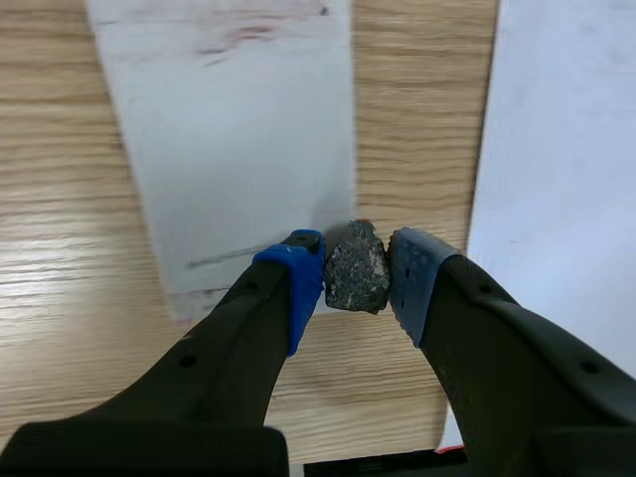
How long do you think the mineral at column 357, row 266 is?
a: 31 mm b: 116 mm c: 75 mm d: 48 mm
a
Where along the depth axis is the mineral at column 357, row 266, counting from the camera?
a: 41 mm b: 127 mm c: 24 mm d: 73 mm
b
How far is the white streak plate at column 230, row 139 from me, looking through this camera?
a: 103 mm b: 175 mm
a
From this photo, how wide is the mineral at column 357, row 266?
21 mm
